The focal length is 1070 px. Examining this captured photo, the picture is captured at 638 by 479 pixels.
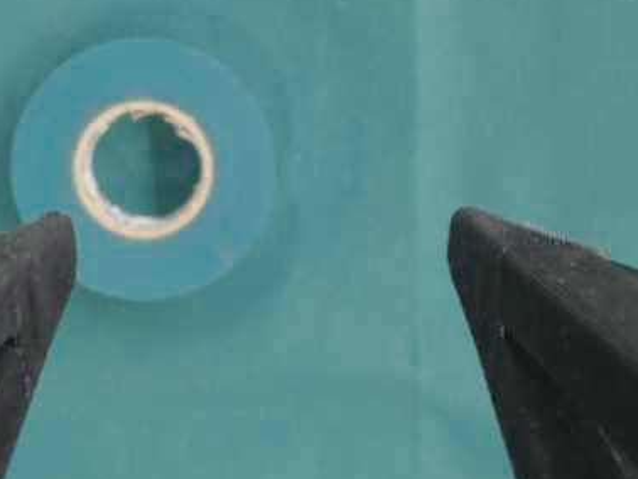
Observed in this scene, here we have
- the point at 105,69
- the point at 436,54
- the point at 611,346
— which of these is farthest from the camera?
the point at 436,54

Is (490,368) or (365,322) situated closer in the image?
(490,368)

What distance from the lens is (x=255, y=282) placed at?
1.025 feet

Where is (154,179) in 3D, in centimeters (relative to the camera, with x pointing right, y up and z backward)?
(-4.7, 1.7, -30.3)

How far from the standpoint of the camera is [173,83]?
0.935 ft

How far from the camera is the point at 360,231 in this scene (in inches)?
12.34

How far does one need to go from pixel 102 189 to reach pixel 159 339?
47 mm

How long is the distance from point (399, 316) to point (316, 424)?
40 mm

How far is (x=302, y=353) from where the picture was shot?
317 mm

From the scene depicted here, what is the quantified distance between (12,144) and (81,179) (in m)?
0.021

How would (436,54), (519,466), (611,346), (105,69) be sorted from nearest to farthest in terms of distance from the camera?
(611,346) → (519,466) → (105,69) → (436,54)

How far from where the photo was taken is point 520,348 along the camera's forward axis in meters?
0.141

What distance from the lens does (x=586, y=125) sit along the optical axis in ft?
1.036

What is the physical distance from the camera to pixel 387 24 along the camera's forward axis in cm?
30.6

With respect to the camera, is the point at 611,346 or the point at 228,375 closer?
the point at 611,346

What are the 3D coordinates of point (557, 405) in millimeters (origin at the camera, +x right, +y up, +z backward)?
(30, -21, -137)

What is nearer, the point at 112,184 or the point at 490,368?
the point at 490,368

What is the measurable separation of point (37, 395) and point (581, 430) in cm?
21.1

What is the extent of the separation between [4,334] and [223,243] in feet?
0.507

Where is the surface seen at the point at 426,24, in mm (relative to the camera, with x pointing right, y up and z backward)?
(31, 61, -307)

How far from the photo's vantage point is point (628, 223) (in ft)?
1.054

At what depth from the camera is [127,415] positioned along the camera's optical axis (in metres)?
0.314

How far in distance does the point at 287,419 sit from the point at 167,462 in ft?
0.124
